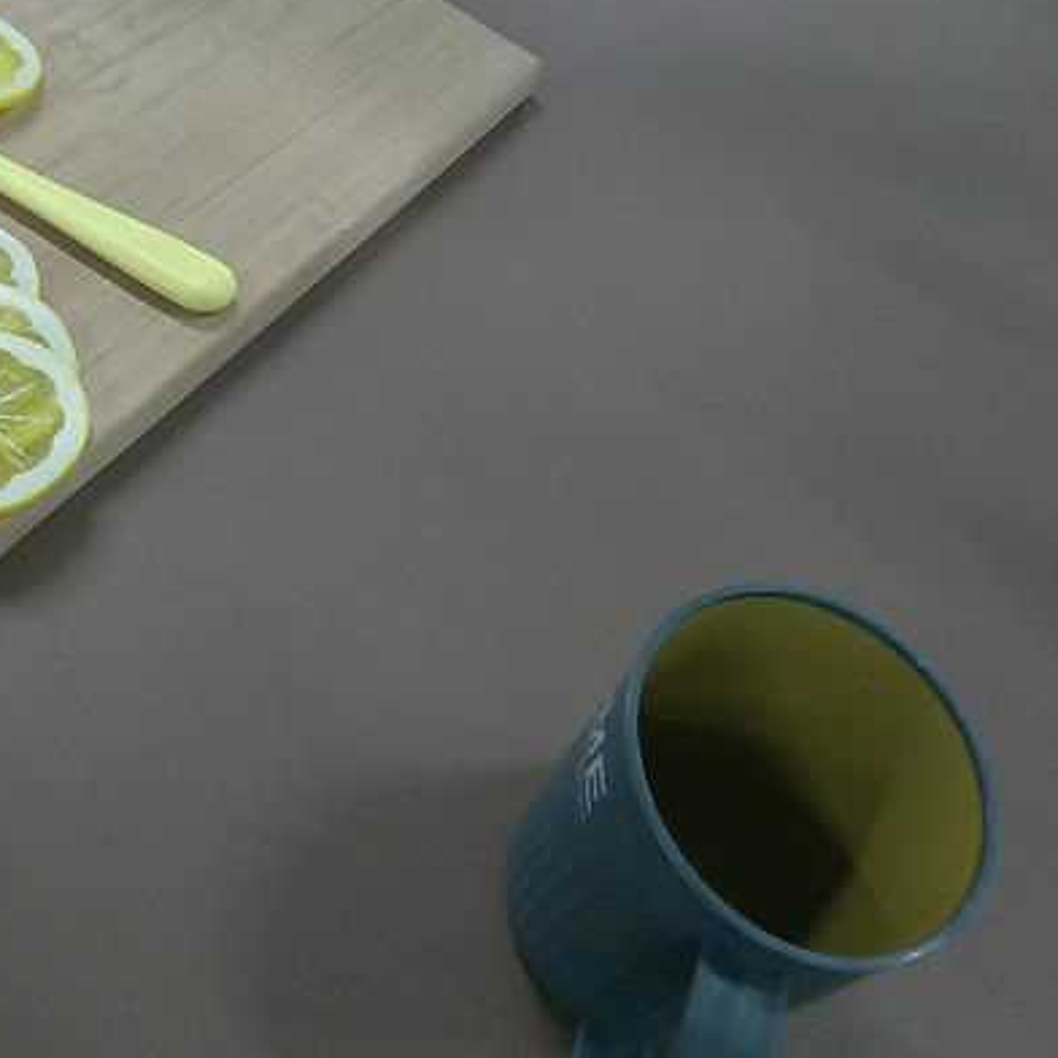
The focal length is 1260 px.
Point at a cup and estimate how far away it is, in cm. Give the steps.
Location: (835, 873)
Edges: (535, 980), (937, 683)
Size in the image = sqrt((937 - 535)^2 + (980 - 683)^2) = 500 px
True size: about 11.9 cm
Distance from the camera = focal length * true size / size in the image = 1260 * 11.9 / 500 = 30.0 cm
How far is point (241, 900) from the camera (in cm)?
30.3
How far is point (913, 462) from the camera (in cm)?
45.4
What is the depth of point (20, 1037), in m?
0.274
